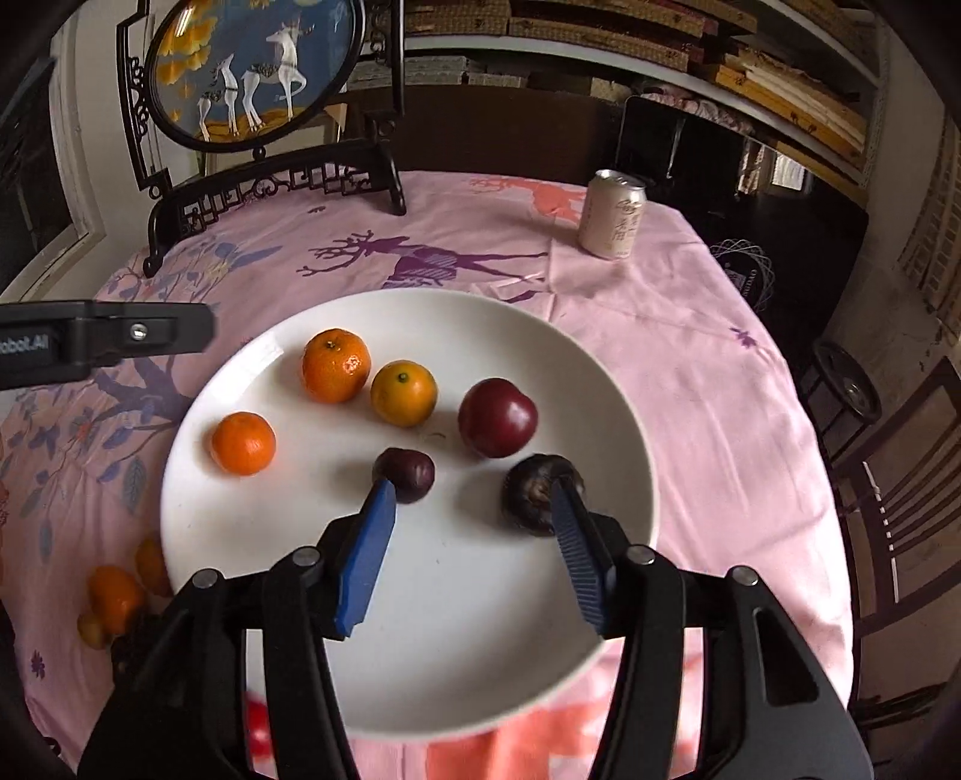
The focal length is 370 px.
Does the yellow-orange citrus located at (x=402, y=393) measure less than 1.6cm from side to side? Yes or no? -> No
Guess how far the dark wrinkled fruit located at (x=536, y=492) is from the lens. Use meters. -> About 0.162m
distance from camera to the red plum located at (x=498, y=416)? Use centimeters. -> About 17.2cm
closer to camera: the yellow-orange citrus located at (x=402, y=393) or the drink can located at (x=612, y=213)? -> The yellow-orange citrus
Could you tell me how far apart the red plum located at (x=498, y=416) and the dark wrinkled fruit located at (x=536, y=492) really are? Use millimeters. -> About 39mm
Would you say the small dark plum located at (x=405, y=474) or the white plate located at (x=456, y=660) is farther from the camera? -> The small dark plum
